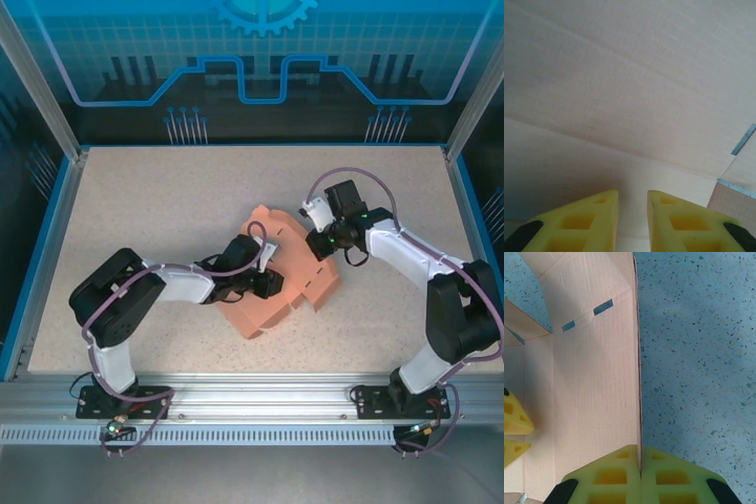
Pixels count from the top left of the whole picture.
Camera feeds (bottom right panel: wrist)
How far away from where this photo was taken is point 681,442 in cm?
17.9

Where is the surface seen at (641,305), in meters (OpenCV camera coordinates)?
(0.011, -0.070, 0.198)

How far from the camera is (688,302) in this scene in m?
0.193

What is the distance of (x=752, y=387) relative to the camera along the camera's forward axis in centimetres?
17.7

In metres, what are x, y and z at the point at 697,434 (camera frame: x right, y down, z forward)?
(0.059, 0.050, 0.179)

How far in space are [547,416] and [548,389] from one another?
0.98 inches

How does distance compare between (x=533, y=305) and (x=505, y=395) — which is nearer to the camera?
(x=505, y=395)

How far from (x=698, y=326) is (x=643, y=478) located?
0.160 m

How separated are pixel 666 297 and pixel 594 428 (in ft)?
0.450

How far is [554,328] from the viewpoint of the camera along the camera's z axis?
19.6 centimetres

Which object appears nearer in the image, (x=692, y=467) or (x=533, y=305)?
(x=692, y=467)

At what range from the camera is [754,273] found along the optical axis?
0.616 ft

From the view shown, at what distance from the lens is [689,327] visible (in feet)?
0.623

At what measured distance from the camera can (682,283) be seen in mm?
195

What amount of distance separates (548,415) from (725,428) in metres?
0.161

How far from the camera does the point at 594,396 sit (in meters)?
0.161

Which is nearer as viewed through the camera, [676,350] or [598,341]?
[598,341]
